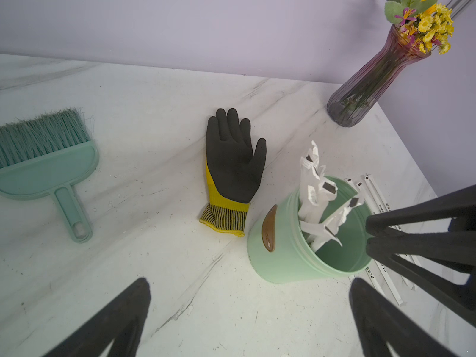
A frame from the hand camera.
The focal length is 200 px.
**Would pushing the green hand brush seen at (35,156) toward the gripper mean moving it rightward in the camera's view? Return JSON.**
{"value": "yes"}

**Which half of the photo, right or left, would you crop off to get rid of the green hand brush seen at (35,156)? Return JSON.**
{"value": "left"}

